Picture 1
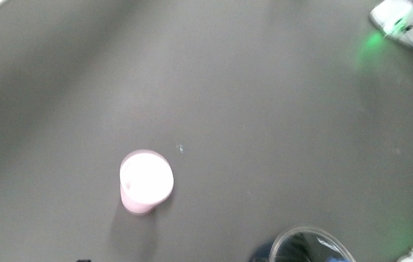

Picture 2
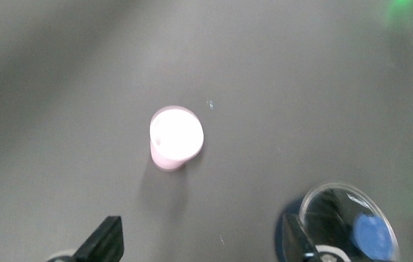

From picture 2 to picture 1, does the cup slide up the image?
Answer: no
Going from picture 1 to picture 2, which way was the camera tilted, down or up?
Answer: down
